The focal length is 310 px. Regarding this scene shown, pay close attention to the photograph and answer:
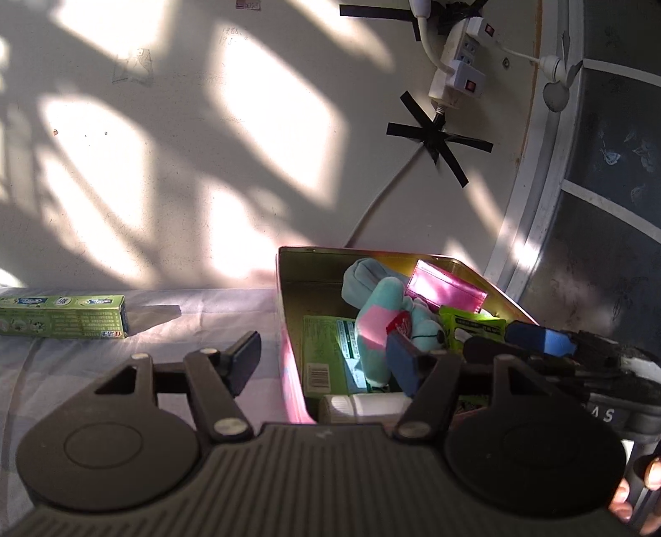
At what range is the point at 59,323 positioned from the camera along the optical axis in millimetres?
247

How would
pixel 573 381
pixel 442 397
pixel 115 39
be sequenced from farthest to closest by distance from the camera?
1. pixel 115 39
2. pixel 573 381
3. pixel 442 397

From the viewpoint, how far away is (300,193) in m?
0.414

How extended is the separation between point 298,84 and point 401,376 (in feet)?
1.173

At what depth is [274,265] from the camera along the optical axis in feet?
1.479

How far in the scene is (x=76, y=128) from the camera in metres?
0.255

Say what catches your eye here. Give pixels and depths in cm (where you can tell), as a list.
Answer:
- teal plush toy (380, 326)
- green toothpaste box (63, 316): 24.7 cm
- open tin (288, 297)
- pink wallet (443, 289): 36.6 cm
- white power strip (455, 67): 32.7 cm
- white tube (363, 408): 20.5 cm

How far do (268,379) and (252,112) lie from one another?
12.04 inches

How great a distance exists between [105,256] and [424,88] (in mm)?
519

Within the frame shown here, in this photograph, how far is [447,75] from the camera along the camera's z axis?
1.126 feet

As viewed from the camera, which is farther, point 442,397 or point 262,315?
point 262,315

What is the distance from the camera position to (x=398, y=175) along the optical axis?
0.452 meters

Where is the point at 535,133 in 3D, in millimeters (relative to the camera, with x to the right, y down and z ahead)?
(417, -269, 485)

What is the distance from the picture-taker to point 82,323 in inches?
10.24

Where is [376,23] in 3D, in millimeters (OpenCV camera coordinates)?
(65, -333, 324)

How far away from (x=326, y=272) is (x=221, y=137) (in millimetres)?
242

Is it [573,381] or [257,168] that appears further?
[257,168]

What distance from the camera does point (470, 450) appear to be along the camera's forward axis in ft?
0.165
